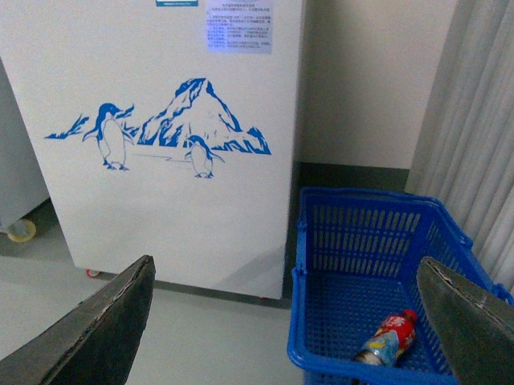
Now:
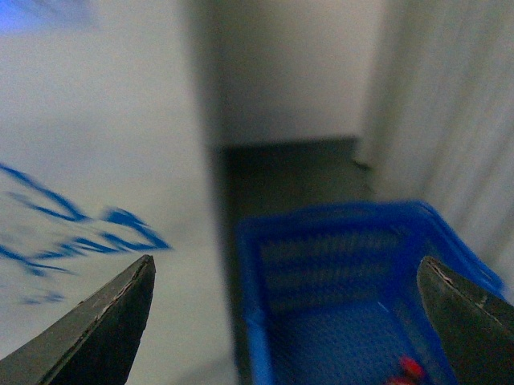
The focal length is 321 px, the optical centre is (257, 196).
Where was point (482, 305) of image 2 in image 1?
on the gripper
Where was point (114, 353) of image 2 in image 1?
on the gripper
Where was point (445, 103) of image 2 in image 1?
out of view
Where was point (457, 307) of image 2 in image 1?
on the gripper
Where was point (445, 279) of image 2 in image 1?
on the gripper
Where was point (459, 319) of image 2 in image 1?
on the gripper
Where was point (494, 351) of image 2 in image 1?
on the gripper
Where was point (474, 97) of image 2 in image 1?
out of view
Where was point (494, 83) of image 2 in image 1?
out of view
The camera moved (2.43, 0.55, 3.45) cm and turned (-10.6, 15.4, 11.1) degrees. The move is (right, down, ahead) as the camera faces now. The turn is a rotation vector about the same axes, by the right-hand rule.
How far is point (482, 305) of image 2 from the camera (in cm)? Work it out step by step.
In image 1: it moves with the camera, so can't triangulate
Depth by eye ≈ 7.7 cm
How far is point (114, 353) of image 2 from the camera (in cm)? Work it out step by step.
In image 1: it moves with the camera, so can't triangulate
Depth by eye ≈ 7.7 cm
